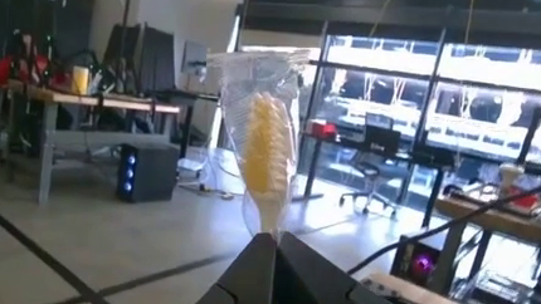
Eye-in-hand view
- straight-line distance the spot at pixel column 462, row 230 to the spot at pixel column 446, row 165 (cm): 225
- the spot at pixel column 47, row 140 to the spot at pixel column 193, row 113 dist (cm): 175
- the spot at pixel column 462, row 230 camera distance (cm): 164
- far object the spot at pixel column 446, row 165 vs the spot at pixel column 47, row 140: spot at pixel column 446, row 165
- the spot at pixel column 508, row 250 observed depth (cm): 282
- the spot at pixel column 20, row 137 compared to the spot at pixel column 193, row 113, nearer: spot at pixel column 20, row 137
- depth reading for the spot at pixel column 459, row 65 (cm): 410
